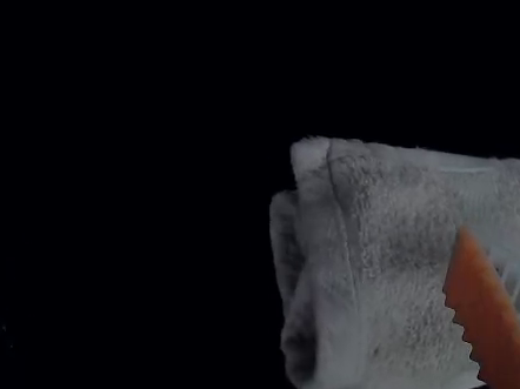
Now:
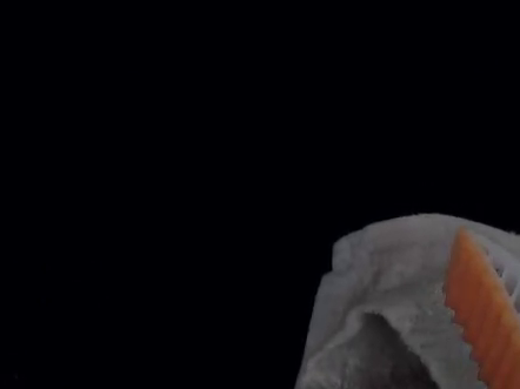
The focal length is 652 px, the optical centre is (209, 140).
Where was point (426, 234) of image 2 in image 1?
[324, 170]
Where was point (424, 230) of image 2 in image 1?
[320, 166]
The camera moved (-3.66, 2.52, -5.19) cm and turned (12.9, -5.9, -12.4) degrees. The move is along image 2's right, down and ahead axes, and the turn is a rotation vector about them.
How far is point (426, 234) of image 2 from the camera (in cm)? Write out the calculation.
In image 1: (324, 170)
Lens distortion: too large to triangulate
Estimated depth ~ 23.6 cm
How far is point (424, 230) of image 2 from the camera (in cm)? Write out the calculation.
In image 1: (320, 166)
Lens distortion: too large to triangulate
Estimated depth ~ 23.7 cm
